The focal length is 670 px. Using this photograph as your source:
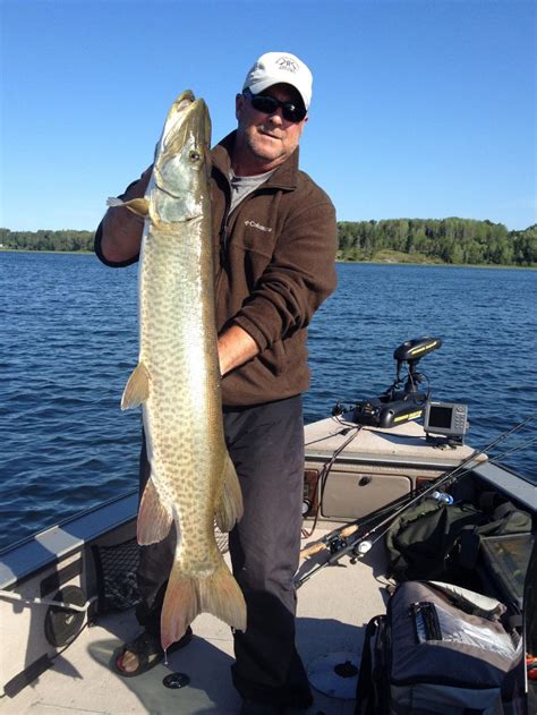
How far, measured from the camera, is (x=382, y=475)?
5406 millimetres

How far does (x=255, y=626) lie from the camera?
316 centimetres

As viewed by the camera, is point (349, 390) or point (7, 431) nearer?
point (7, 431)

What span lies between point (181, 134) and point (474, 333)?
28336mm

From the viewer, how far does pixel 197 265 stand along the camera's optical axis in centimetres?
280

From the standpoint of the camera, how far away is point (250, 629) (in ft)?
10.4

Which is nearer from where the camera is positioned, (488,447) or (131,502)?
(131,502)

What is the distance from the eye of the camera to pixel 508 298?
172 feet

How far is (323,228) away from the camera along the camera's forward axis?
10.5 feet

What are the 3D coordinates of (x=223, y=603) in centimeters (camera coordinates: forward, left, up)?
(280, 19, -103)

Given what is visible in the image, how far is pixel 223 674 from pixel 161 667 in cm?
34

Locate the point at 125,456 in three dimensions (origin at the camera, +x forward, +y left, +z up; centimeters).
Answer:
(1106, 238, -164)

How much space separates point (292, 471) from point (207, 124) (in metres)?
1.66

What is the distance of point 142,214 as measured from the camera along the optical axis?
2.77 meters

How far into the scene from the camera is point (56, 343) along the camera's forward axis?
70.3 feet

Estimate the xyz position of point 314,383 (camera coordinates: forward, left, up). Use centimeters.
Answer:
(1764, -121, -69)

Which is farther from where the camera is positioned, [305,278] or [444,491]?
[444,491]

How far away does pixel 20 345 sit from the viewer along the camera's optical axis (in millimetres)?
21094

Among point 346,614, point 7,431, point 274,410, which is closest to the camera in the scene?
point 274,410

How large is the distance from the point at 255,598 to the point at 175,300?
1462 mm

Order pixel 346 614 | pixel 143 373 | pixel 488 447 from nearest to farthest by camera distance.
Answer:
pixel 143 373, pixel 346 614, pixel 488 447

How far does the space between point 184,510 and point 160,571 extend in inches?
32.5

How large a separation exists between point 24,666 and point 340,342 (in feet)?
71.6
